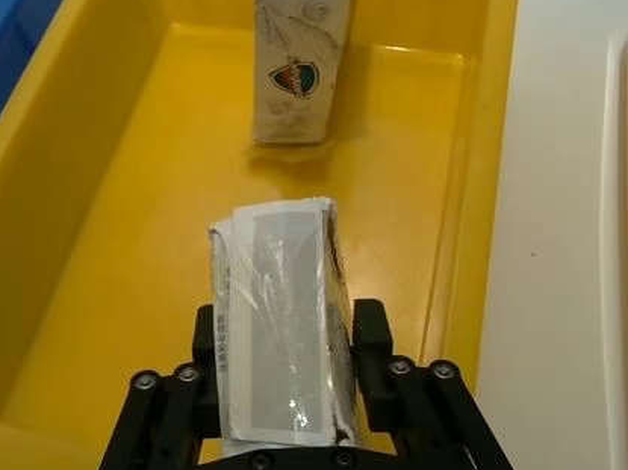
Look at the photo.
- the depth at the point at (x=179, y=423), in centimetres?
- 13.4 centimetres
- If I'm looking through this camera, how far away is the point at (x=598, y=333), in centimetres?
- 24.5 centimetres
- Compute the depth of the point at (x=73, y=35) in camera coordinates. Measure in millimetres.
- 235 millimetres
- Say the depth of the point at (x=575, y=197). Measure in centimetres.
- 27.2 centimetres
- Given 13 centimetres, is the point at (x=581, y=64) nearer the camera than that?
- no
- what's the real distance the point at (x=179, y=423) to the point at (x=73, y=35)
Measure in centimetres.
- 17.4 centimetres
